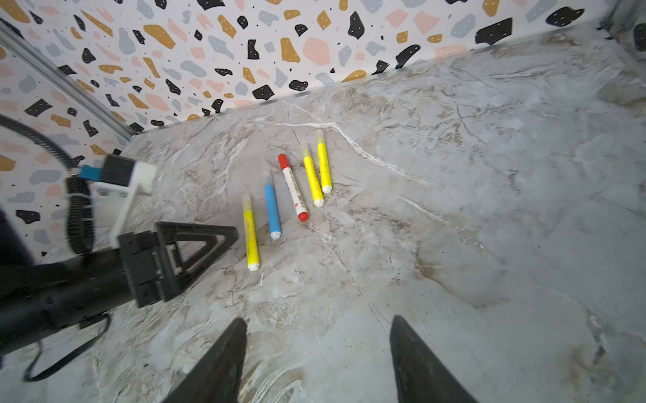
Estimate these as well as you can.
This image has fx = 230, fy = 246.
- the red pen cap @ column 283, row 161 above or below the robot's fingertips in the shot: Above.
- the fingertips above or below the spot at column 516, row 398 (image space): Above.
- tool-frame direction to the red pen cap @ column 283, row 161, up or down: Down.
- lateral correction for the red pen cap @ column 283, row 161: Left.
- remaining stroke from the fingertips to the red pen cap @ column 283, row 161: 33.2 cm.
